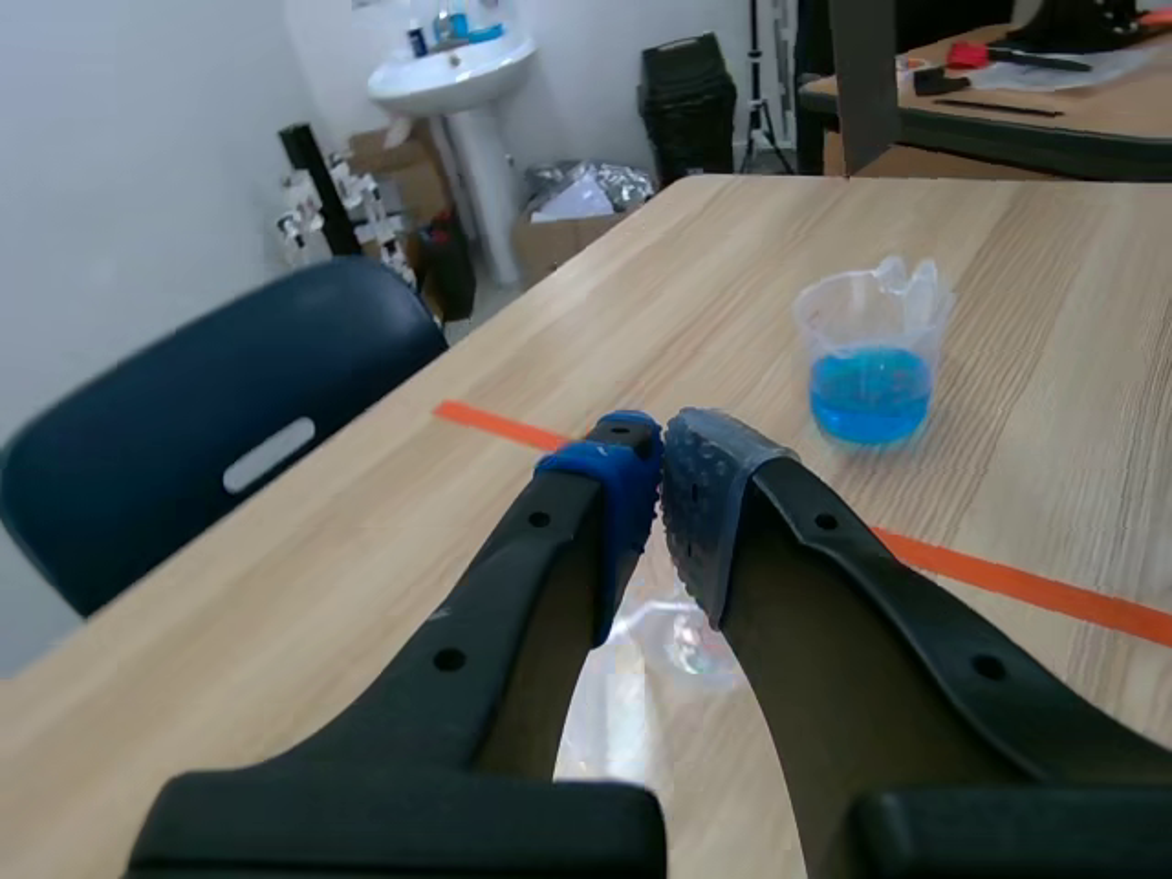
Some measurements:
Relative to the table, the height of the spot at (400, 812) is 0.281 m.
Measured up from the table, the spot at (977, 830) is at 0.275 m.
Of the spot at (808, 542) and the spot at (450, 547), the spot at (450, 547) is lower.
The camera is 0.321 m above the table.
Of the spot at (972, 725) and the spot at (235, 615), the spot at (972, 725) is higher.
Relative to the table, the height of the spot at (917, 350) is 0.068 m.
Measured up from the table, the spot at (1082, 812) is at 0.273 m.
